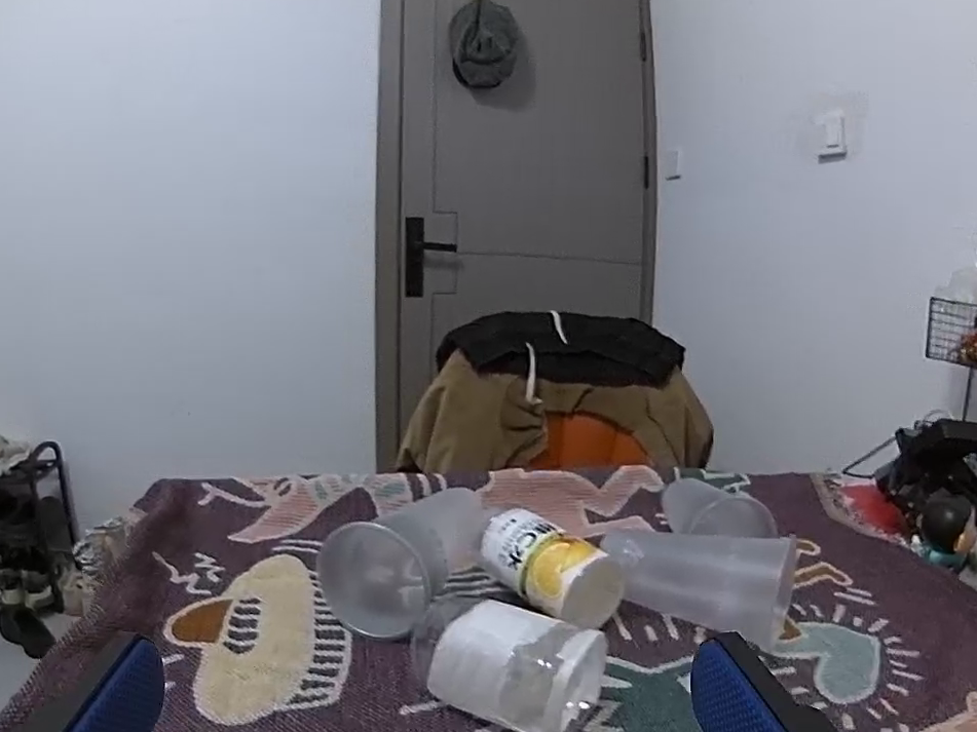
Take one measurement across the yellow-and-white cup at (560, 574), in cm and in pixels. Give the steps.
True size ≈ 12.1 cm
Edges: (481, 534), (618, 604)
Apparent size = sqrt((618 - 481)^2 + (604 - 534)^2) = 154 px
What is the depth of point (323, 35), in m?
1.557
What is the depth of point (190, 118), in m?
1.577
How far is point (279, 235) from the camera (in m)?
1.723
